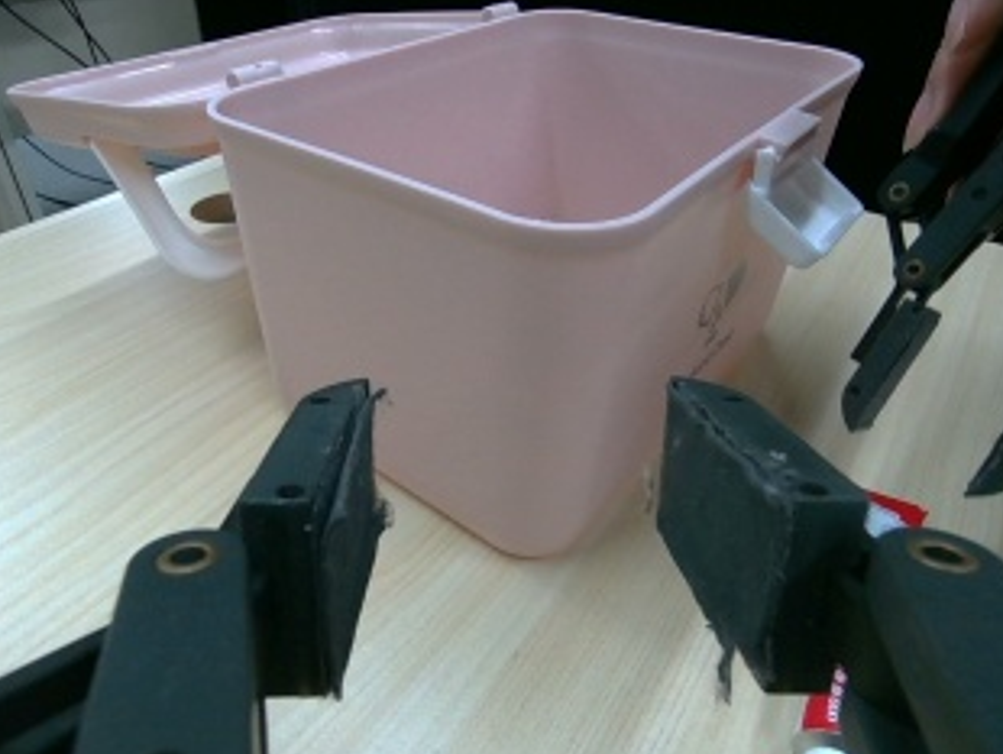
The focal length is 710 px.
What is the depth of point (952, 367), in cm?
33.4
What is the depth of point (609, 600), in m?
0.231
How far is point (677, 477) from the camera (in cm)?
9.5
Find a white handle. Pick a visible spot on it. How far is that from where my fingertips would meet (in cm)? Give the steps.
Where the fingertips would meet: at (522, 428), depth: about 11.4 cm
White handle: at (202, 257), depth: about 30.7 cm
Ahead = object depth - fingertip depth = 30.7 - 11.4 = 19.3 cm
Right of the fingertips: about -12.3 cm
Down from the fingertips: about -6.2 cm
Distance = sqrt(ahead^2 + right^2 + down^2) = sqrt(19.3^2 + (-12.3)^2 + (-6.2)^2) = 23.7 cm
